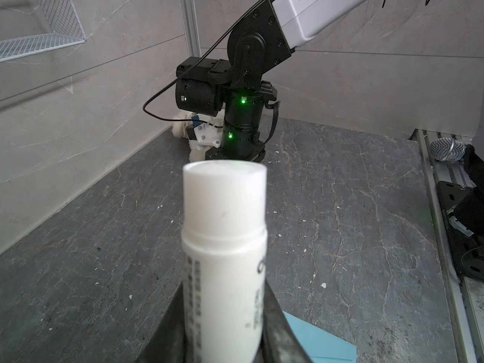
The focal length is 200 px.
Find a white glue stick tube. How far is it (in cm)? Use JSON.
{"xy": [224, 251], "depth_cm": 4.9}
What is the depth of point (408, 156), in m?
0.496
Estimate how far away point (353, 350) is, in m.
0.252
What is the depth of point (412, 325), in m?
0.265
